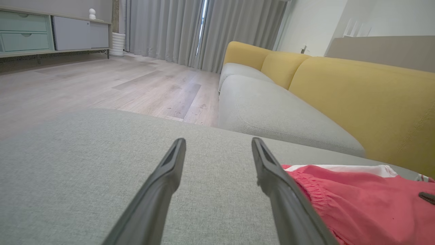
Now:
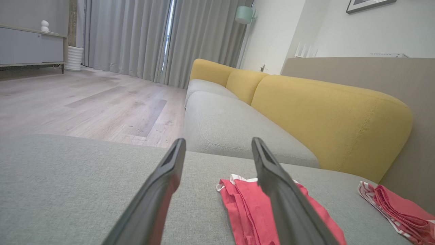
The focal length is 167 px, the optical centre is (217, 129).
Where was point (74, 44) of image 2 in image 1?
[117, 30]
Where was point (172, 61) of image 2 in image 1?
[206, 45]
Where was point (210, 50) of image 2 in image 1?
[246, 31]
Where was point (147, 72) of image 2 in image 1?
[182, 57]
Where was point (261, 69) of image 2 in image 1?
[302, 51]
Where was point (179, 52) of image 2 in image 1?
[213, 35]
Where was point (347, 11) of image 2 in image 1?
out of view
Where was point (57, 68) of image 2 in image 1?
[103, 53]
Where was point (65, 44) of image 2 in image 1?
[109, 30]
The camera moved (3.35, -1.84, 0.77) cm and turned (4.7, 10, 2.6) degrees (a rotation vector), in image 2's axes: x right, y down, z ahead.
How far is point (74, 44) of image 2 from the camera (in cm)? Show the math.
Match in image 1: (117, 30)
Lens distortion: too large to triangulate
Depth by eye ~ 240.8 cm
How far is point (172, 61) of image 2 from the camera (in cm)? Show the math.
Match in image 1: (206, 45)
Lens distortion: small
Corrected for the turn = (206, 45) rotated by (-4.7, -10, -2.6) degrees = (174, 61)
Shift in x = 174 - 172 = 2 px, too small to triangulate
Depth by eye ~ 326.9 cm
